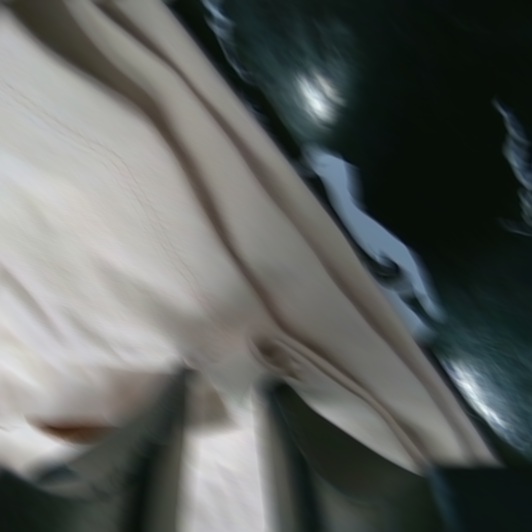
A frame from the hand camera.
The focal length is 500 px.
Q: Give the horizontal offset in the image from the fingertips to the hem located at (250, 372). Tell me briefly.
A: Around 0.007 meters right.
